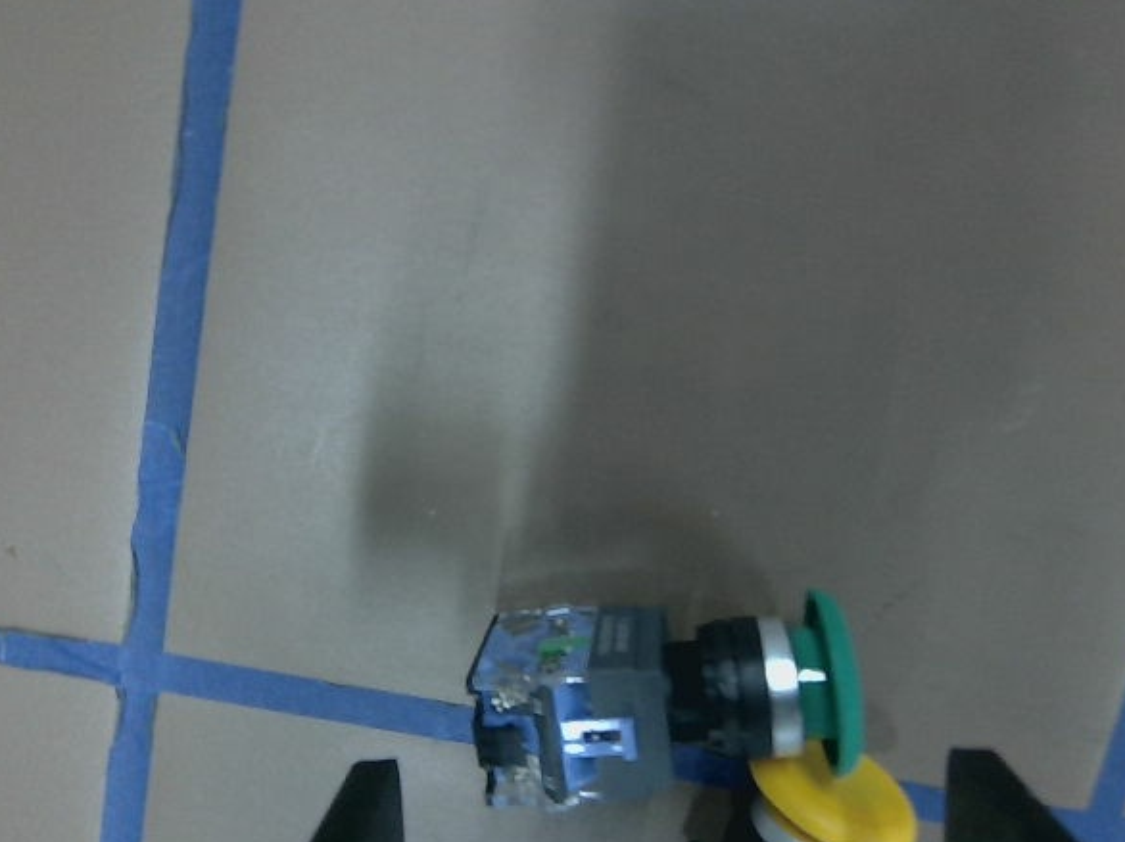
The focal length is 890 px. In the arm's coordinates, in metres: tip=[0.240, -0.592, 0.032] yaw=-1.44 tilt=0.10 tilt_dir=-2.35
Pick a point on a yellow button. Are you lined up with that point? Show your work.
Yellow button: at (862, 816)
Going straight down, the gripper lands at: (653, 726)
Gap right in the picture: about 0.047 m
Gap up in the picture: about -0.028 m
Picture right, in the arm's axes = (cos(yaw), sin(yaw)) = (cos(-1.44), sin(-1.44)) = (0.130, -0.991)
Picture up, in the arm's axes = (-sin(yaw), cos(yaw)) = (0.991, 0.130)
Move = gap right * picture right + gap up * picture up = 0.047 * (0.130, -0.991) + (-0.028) * (0.991, 0.130) = (-0.022, -0.050) m
New position = tip + move = (0.240, -0.592) + (-0.022, -0.050) = (0.218, -0.642) m
Length of the move = sqrt((-0.022)^2 + (-0.050)^2) = 0.055 m
Lined up (within 0.02 m)? 0.055 >= 0.02, so no
